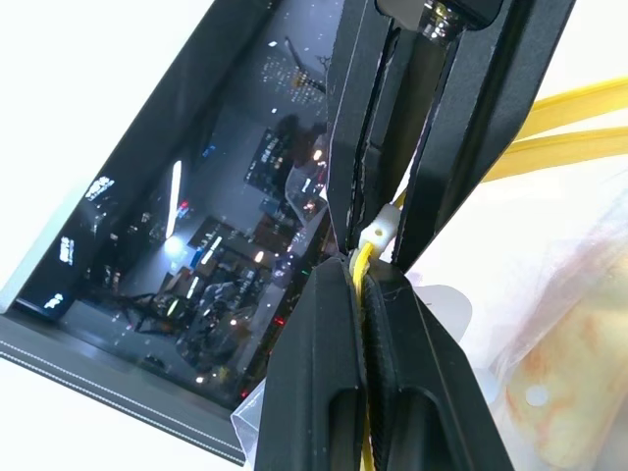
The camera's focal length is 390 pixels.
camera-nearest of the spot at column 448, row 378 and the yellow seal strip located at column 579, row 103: The spot at column 448, row 378
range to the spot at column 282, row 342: 2.8 inches
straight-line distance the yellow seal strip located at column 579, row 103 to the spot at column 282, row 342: 3.2 inches
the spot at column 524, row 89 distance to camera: 2.6 inches
